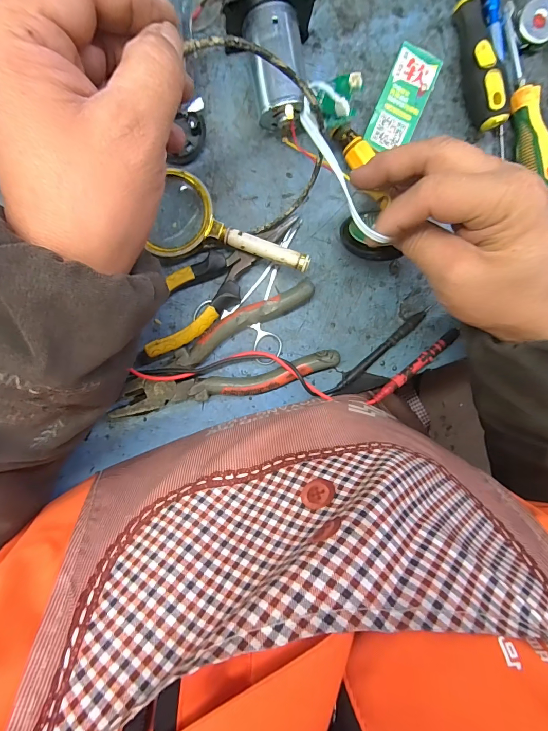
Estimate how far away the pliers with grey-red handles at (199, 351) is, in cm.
30.4
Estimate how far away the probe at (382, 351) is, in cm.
32.0
